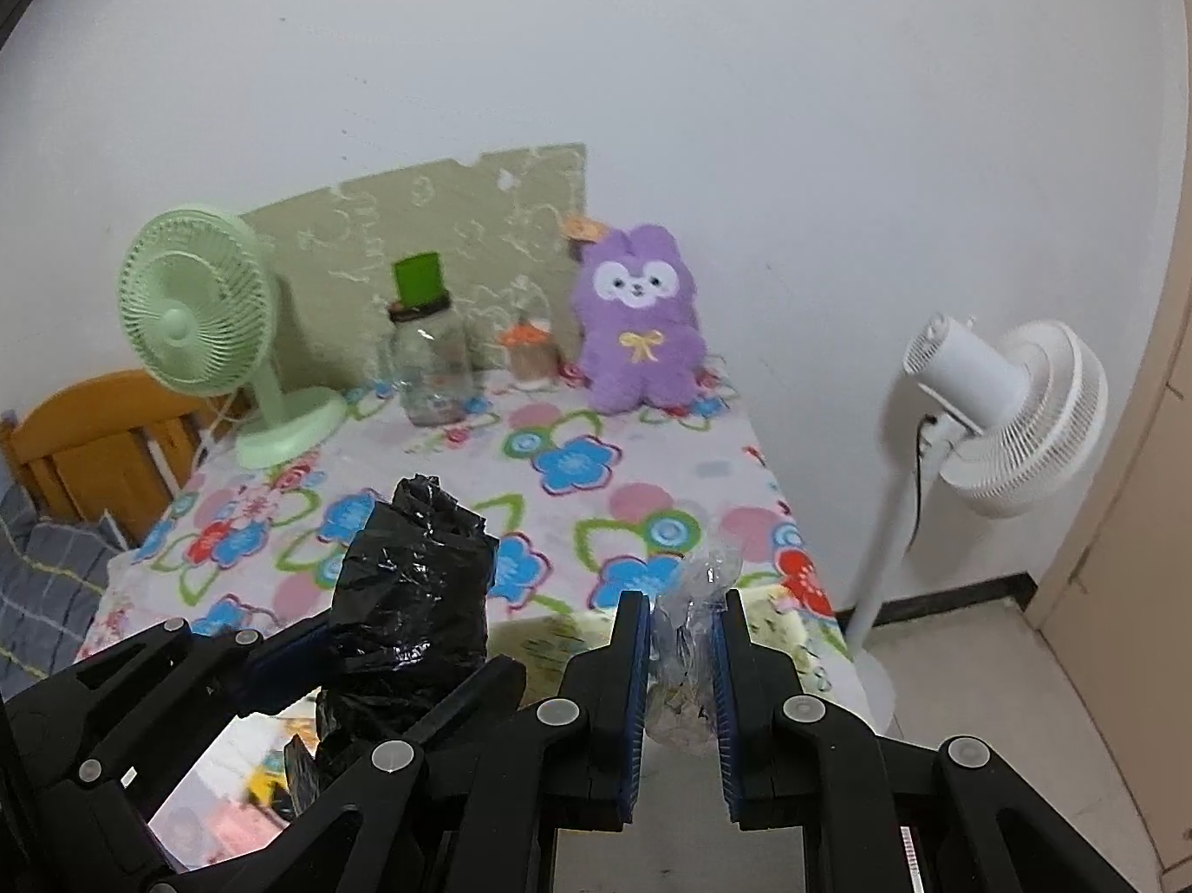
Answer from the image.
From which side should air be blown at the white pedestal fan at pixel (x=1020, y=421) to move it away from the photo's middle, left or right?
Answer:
Left
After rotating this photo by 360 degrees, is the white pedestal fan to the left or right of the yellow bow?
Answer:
Right
